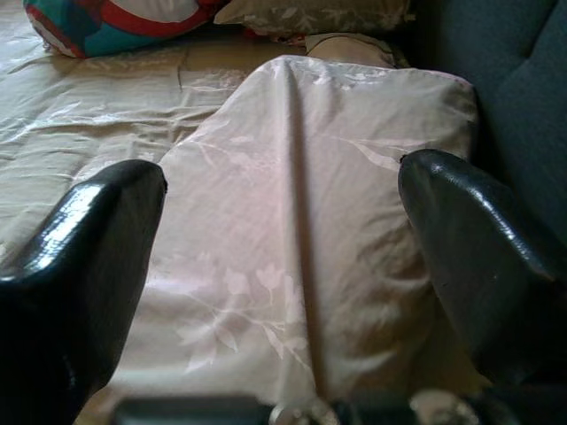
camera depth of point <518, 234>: 61mm.
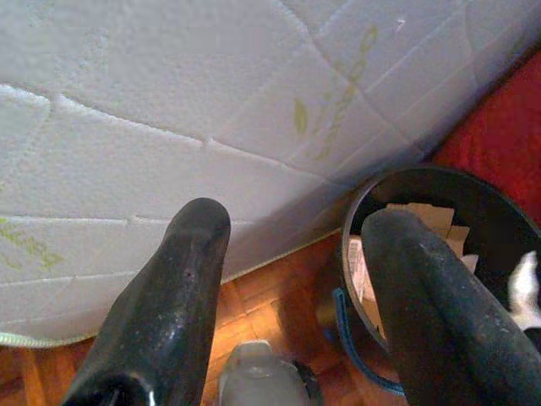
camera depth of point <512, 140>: 410mm.
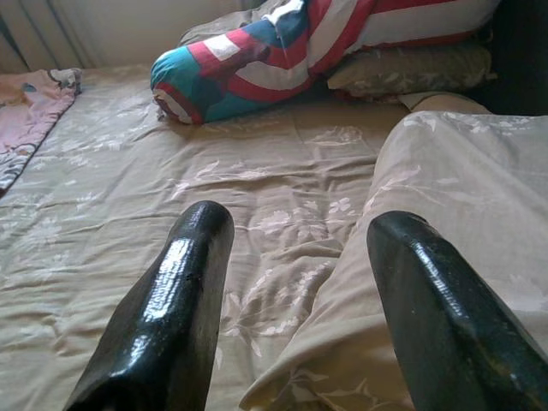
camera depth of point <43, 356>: 439mm.
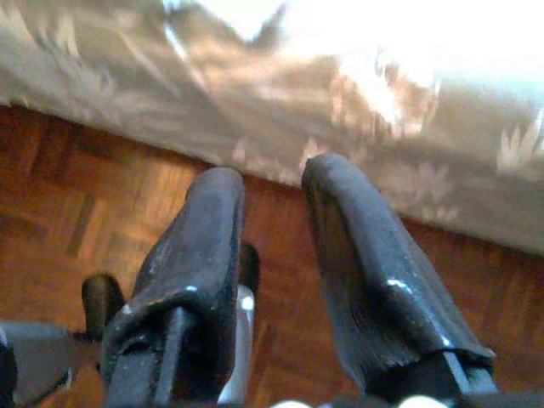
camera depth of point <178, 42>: 279mm.
